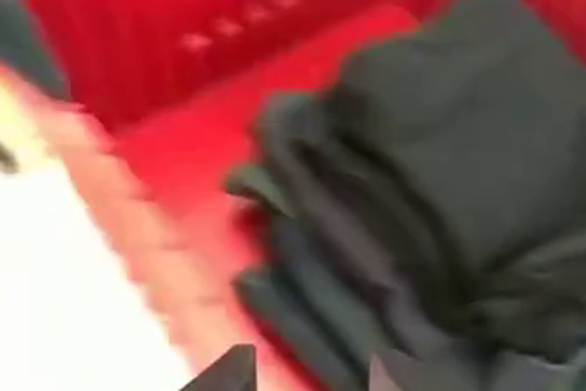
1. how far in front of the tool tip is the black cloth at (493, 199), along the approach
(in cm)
Roughly 23.4 centimeters.
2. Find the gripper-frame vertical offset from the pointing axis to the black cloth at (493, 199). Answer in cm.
Down 2.1 centimeters.
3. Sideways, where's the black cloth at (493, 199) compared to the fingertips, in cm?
Right 12.9 centimeters.
